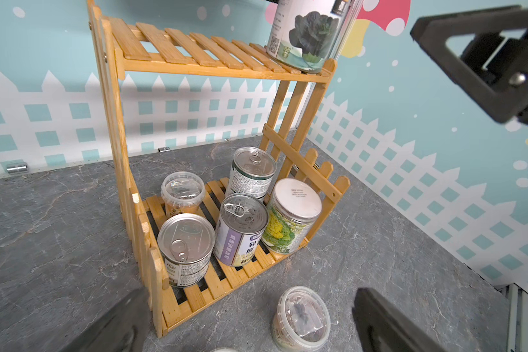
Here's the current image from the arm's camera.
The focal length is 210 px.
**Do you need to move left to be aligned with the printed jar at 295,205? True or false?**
false

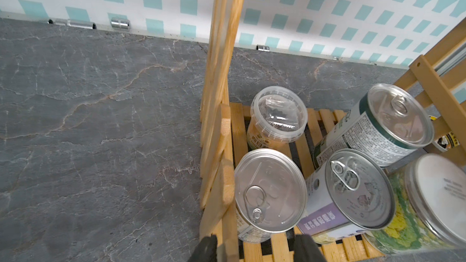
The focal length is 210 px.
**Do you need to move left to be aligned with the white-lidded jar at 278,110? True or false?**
false

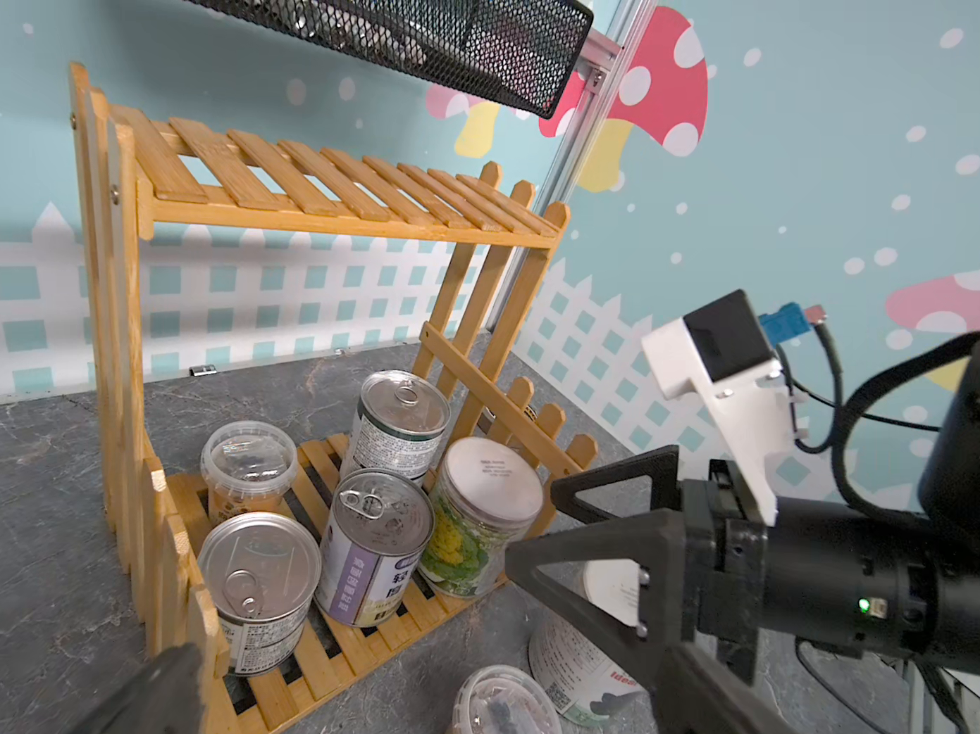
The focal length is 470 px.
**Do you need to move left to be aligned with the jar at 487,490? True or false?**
false

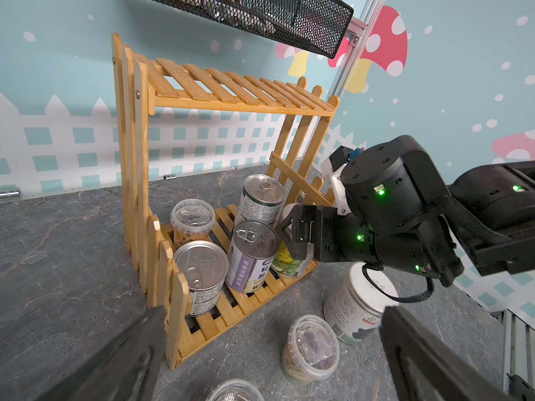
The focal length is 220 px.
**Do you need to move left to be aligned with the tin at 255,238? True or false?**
true

